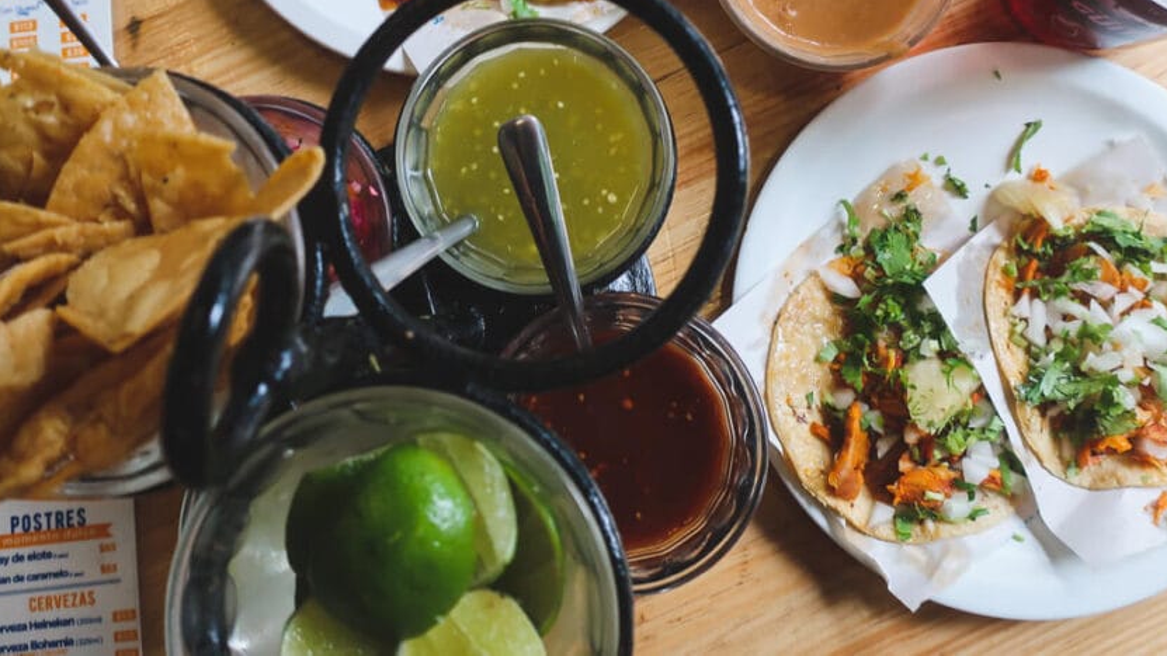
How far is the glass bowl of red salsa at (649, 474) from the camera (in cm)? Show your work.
Endpoints: (553, 312), (709, 569)
Actual size ≈ 10.3 cm
Size in the image = √((709 - 553)² + (569 - 312)²) = 301 px
Focal length ≈ 1380 px
Depth = focal length · actual size / size in the image = 1380 · 10.3 / 301 = 47.2 cm
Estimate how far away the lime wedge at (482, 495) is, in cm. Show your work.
Endpoints: (432, 433), (496, 579)
Actual size ≈ 4.0 cm
Size in the image = √((496 - 432)² + (579 - 433)²) = 159 px
Depth = focal length · actual size / size in the image = 1380 · 4.0 / 159 = 34.7 cm
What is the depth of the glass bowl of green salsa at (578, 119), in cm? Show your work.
Endpoints: (393, 156), (676, 156)
Actual size ≈ 9.1 cm
Size in the image = 676 - 393 = 283 px
Depth = focal length · actual size / size in the image = 1380 · 9.1 / 283 = 44.4 cm
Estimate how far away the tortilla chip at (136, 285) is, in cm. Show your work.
Endpoints: (72, 328), (234, 218)
Actual size ≈ 4.6 cm
Size in the image = √((234 - 72)² + (328 - 218)²) = 196 px
Depth = focal length · actual size / size in the image = 1380 · 4.6 / 196 = 32.4 cm
